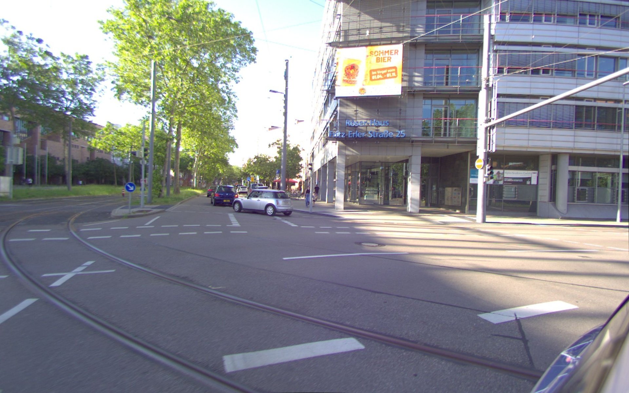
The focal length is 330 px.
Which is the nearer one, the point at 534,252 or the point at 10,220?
the point at 534,252

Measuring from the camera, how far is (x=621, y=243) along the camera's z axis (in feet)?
34.2

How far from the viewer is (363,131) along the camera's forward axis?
76.2 ft

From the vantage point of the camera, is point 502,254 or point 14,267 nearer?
point 14,267

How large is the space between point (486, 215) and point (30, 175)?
286ft

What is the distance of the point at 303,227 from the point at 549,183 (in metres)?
19.6

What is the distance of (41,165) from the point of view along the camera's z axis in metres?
72.6

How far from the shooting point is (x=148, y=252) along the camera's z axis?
702 centimetres

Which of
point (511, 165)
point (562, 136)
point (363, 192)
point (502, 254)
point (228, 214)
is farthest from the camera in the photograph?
point (363, 192)

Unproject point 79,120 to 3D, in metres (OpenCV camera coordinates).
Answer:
(-27.03, -8.13, 38.07)

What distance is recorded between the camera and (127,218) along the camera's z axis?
43.7 ft

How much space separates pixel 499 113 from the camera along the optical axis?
2097 cm

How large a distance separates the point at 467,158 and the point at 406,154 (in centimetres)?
482

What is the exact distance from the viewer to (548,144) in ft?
68.3

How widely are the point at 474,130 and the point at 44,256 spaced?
2425 centimetres

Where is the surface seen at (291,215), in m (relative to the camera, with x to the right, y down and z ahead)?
(-1.06, 1.28, 18.60)

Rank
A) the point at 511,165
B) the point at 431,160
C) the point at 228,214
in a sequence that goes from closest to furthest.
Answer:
the point at 228,214 → the point at 511,165 → the point at 431,160

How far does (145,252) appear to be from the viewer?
23.4 ft

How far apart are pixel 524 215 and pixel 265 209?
17.7m

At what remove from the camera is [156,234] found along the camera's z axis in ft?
31.3

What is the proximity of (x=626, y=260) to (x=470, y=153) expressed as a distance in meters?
17.0

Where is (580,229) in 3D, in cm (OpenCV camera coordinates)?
(1294, 169, 1557)

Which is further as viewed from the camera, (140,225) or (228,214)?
(228,214)
